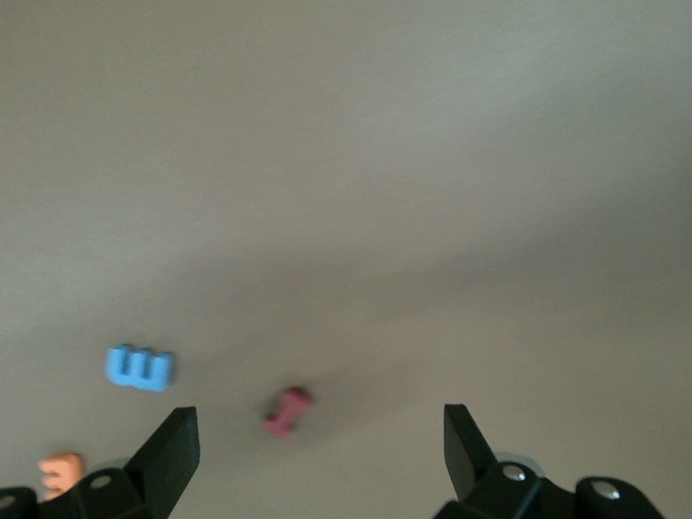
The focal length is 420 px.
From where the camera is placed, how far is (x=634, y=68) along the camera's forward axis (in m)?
0.24

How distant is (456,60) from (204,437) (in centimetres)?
28.8

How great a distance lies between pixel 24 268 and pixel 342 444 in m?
0.23

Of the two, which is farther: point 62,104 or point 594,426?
point 594,426

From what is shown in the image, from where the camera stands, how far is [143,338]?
270 mm

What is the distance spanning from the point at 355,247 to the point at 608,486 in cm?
18.3

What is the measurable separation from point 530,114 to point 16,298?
34.0 cm

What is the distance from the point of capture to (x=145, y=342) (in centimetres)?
27.0

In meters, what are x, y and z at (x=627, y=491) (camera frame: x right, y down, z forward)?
(0.063, 0.052, 0.093)

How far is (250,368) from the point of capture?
0.27 m

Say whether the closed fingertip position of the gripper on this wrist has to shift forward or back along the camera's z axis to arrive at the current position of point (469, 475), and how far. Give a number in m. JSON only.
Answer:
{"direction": "back", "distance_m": 0.048}

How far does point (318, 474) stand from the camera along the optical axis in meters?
0.28

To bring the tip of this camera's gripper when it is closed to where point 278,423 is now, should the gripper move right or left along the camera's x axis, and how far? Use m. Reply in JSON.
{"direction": "left", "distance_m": 0.035}

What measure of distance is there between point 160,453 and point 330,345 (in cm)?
15.6

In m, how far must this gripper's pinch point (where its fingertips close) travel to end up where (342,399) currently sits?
0.12

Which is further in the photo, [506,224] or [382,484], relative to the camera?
[382,484]

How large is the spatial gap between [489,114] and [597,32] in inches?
2.96

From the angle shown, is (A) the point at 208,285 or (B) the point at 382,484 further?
(B) the point at 382,484

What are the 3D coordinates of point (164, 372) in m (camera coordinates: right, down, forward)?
(-0.117, 0.071, 0.266)

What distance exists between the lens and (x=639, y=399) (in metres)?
0.27

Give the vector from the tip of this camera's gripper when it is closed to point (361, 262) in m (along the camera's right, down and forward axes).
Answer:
(0.019, -0.059, 0.096)

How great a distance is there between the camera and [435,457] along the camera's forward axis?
281 millimetres

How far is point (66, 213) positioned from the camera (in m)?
0.26

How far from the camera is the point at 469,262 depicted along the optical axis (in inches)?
10.22

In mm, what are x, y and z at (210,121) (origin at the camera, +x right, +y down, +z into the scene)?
(-82, -83, 248)
